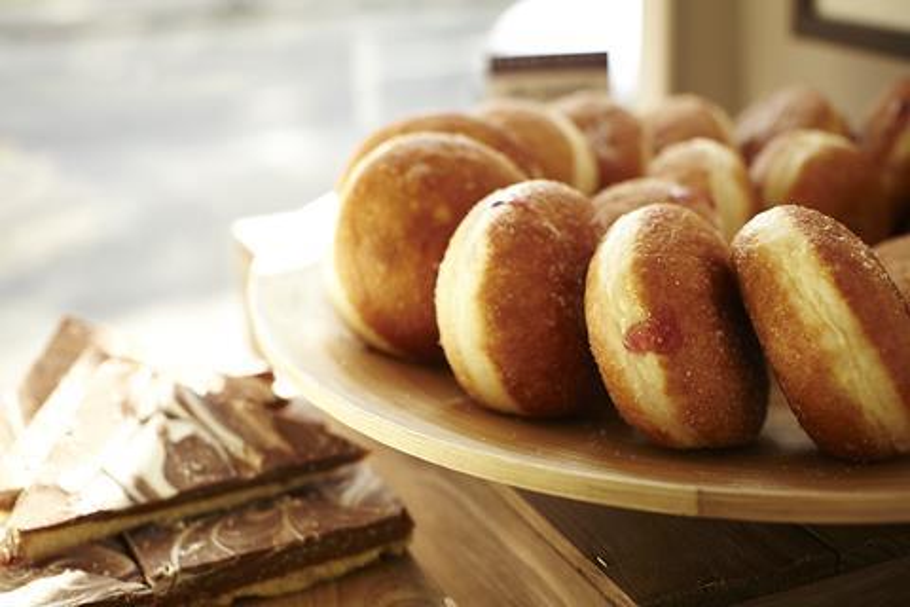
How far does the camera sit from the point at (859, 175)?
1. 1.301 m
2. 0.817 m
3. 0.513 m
2. 0.817 m

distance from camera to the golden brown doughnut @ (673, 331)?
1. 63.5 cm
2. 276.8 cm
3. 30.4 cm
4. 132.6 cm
1. 63.5 cm

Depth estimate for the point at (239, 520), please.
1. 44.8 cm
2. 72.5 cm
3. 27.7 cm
2. 72.5 cm

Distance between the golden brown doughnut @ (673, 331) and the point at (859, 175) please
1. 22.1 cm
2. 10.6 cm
1. 22.1 cm

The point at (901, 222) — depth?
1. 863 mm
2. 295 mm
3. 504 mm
1. 863 mm

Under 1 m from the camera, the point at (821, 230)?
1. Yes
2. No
1. Yes

